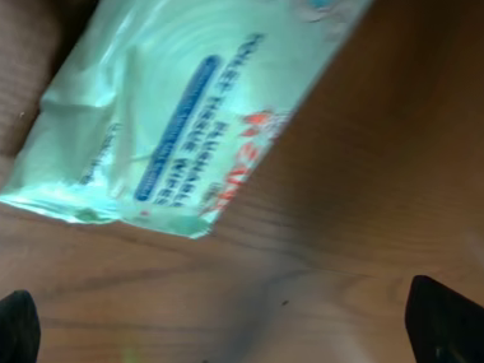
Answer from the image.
What is the fingertip distance to the mint packet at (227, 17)? Roughly is fine. Spell it out.
Answer: three inches
